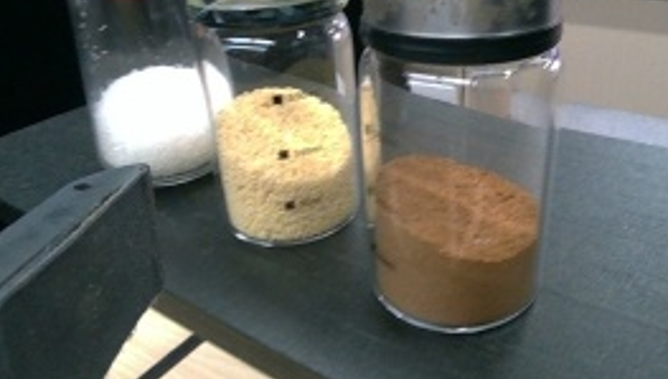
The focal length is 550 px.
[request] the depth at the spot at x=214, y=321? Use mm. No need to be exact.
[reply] 193
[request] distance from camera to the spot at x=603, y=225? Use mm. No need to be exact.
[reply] 213
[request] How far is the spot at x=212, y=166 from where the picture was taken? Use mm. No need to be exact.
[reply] 272
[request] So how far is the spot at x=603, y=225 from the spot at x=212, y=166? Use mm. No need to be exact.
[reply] 177
